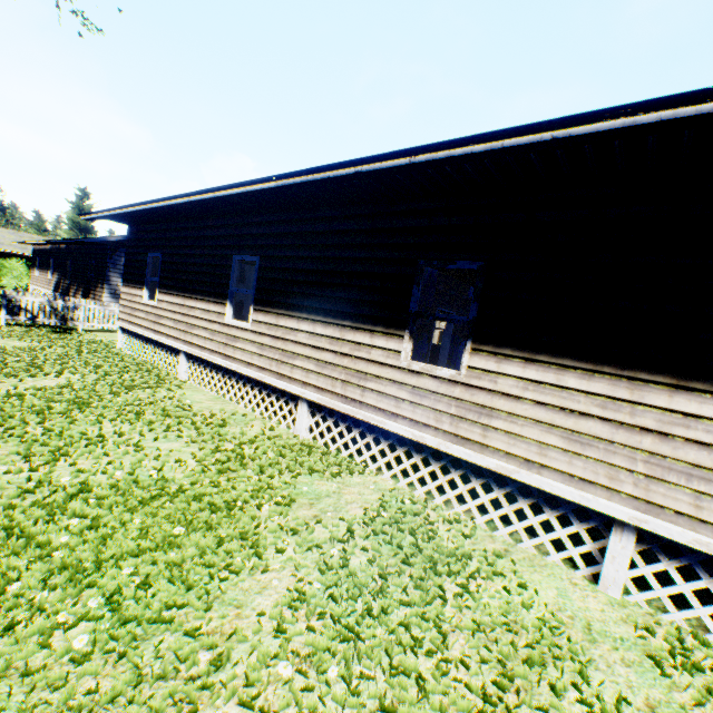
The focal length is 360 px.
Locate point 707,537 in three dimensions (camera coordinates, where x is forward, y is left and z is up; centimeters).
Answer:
(332, -327, -169)

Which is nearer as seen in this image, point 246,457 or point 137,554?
point 137,554

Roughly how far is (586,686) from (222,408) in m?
6.96

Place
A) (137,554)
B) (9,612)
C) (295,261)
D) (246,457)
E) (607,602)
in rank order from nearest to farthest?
1. (9,612)
2. (137,554)
3. (607,602)
4. (246,457)
5. (295,261)

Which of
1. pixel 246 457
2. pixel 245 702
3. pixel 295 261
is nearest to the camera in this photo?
pixel 245 702

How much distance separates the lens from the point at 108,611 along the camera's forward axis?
2689mm

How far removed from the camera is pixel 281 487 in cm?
487

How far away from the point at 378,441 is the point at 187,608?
493cm

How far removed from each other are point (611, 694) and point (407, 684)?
160 centimetres

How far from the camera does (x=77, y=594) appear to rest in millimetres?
2760

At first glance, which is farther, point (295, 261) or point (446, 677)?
point (295, 261)

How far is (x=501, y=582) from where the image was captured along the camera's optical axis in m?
3.70

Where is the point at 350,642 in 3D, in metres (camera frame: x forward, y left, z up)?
(2.75, 0.05, -2.20)

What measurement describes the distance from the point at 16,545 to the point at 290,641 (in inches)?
101

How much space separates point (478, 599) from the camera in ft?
11.1

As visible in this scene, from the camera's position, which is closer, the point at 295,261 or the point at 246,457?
the point at 246,457

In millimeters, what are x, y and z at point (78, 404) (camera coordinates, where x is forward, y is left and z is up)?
(6754, 5266, -918)

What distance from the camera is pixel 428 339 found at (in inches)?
392

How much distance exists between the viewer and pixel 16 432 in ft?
17.3

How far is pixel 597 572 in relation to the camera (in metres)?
4.14

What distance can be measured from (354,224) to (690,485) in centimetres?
546

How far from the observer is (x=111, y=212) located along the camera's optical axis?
10156 mm

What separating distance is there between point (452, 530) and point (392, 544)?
985mm
